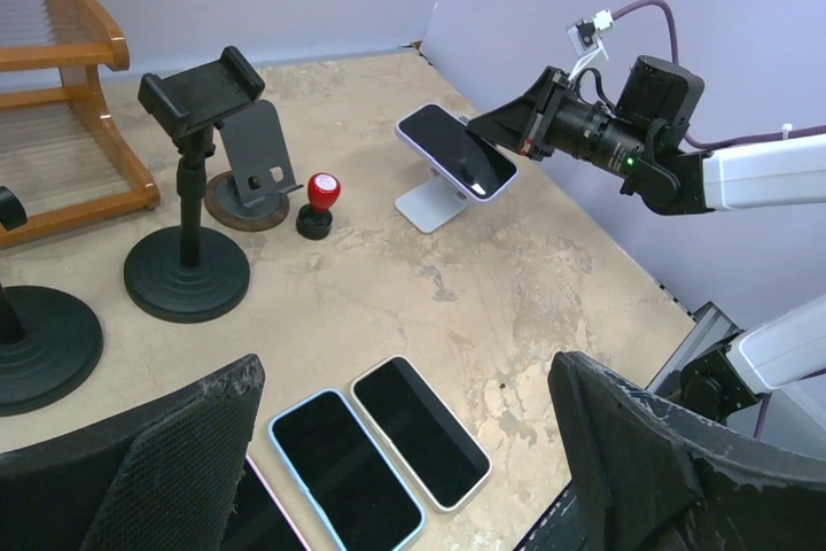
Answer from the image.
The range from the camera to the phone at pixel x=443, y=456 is 46.8 cm.
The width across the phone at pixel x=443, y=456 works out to 6.9 cm.
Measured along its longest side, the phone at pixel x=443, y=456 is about 15.3 cm.
